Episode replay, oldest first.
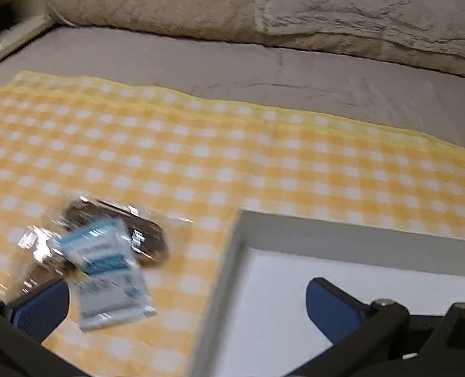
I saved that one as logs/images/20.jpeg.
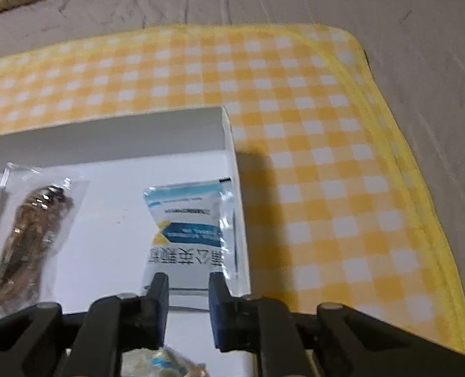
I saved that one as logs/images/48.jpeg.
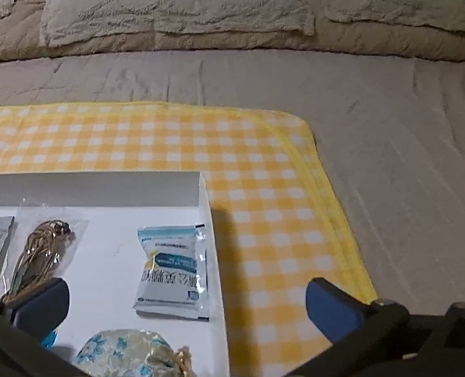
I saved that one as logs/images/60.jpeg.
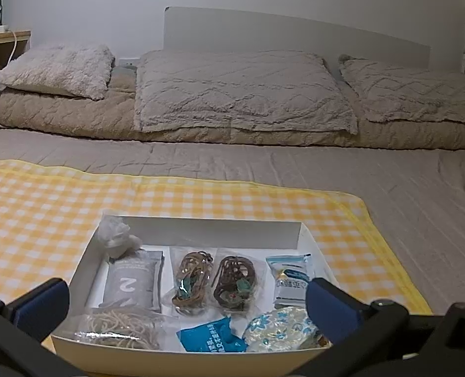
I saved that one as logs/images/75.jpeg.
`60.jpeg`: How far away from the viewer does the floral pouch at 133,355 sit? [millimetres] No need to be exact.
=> 236 millimetres.
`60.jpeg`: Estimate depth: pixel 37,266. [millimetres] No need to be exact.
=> 317 millimetres.
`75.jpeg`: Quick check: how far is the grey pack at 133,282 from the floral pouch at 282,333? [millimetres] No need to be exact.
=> 194 millimetres.
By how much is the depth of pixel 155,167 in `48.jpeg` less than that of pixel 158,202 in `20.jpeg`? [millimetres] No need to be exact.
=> 84 millimetres.
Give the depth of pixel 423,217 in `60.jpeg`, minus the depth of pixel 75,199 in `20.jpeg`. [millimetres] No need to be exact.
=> 60 millimetres.
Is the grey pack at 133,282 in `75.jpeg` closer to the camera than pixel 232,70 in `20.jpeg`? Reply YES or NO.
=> YES.
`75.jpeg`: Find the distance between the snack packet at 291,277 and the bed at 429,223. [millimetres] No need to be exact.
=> 423 millimetres.
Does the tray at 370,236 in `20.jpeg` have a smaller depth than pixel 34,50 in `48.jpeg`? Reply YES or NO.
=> YES.
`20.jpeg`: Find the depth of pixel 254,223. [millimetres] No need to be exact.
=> 339 millimetres.
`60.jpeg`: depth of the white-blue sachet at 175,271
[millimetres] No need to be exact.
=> 330 millimetres.
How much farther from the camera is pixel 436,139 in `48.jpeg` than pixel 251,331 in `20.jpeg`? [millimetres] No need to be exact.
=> 49 millimetres.
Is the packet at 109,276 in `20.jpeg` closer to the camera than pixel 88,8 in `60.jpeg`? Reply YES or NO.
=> YES.
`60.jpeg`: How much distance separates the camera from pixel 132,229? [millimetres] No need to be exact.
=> 392 millimetres.
